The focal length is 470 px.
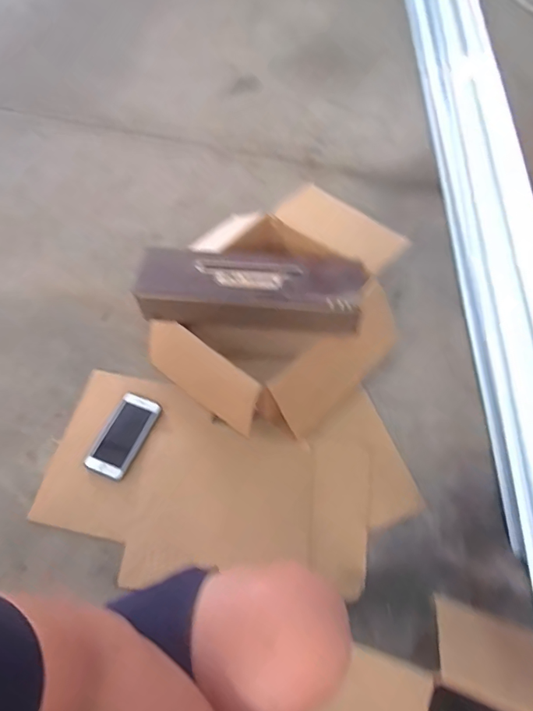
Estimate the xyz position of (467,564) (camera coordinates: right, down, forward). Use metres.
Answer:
(0.322, 0.336, 0.757)

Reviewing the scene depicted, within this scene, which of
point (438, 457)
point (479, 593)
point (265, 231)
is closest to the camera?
point (479, 593)

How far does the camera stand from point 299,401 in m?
0.854

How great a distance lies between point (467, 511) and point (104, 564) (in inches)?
24.35

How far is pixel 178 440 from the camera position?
34.23 inches

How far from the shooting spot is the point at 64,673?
11.56 inches

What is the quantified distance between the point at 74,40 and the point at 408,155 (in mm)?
1309

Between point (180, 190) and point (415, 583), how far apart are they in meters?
1.041

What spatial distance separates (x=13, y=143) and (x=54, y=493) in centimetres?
103.4

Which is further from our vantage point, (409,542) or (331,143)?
(331,143)

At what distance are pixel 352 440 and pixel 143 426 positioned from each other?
38.5 cm

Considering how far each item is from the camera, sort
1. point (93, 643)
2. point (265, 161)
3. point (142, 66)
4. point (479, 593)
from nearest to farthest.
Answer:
point (93, 643)
point (479, 593)
point (265, 161)
point (142, 66)

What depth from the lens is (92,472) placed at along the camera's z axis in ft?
2.799

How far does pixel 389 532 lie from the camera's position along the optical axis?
2.595 ft

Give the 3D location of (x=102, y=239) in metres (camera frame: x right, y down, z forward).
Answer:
(-0.389, -0.274, 1.118)

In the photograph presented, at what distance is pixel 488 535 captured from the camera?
0.778 m

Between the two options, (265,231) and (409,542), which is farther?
(265,231)

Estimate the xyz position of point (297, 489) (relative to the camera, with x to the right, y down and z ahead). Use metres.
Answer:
(0.052, 0.227, 0.803)

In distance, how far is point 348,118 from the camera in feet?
4.356

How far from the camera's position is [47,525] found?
0.818 metres

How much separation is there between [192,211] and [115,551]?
829 millimetres

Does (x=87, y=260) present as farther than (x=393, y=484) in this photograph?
Yes

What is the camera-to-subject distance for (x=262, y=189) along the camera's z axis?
1265 mm
